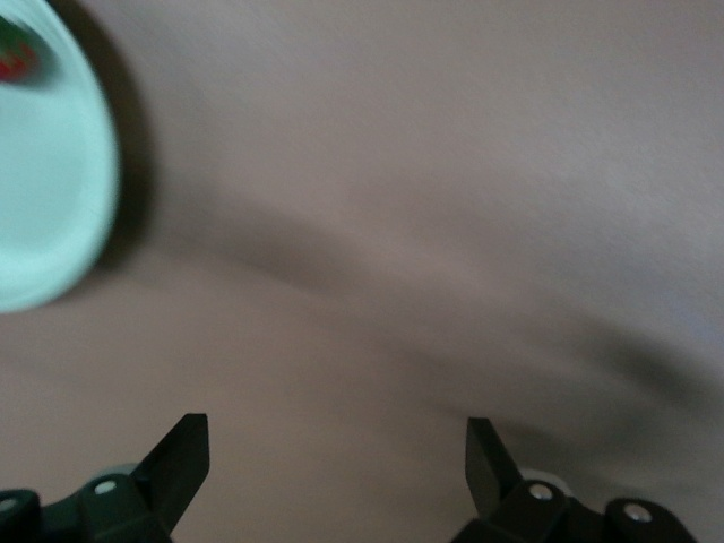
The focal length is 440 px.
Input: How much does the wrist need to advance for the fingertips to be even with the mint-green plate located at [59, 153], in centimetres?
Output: 8.9 cm
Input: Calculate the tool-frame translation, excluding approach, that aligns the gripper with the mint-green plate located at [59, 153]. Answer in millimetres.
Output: 160 mm to the left, 124 mm up
